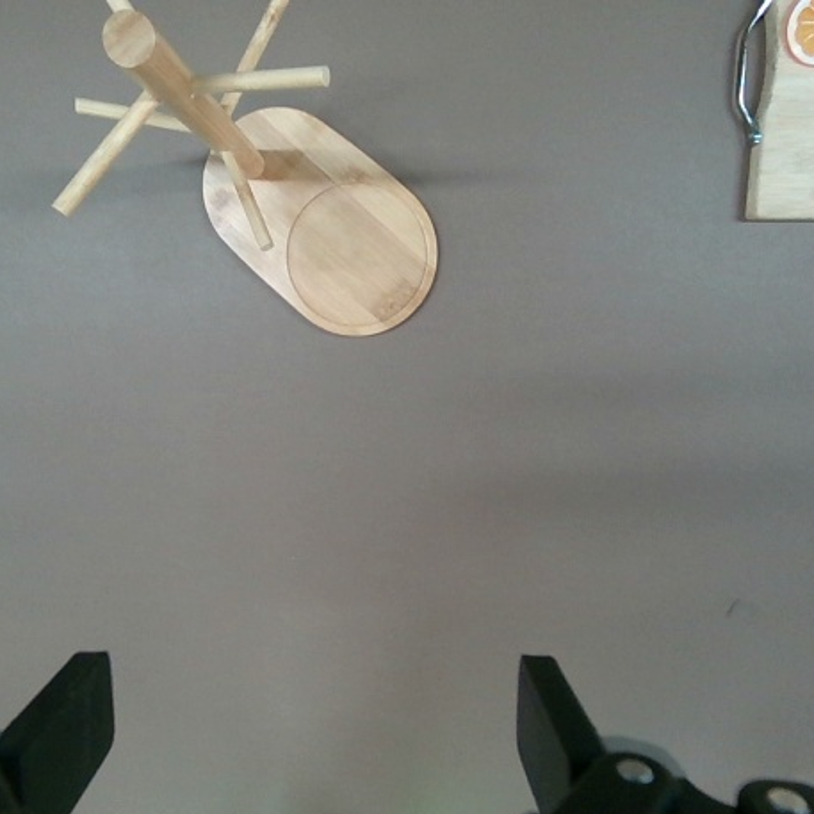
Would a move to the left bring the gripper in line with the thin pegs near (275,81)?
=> yes
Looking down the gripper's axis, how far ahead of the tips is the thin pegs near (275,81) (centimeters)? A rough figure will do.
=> 21 cm
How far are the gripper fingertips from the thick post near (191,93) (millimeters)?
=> 335 mm
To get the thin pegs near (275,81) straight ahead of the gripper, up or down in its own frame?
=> up
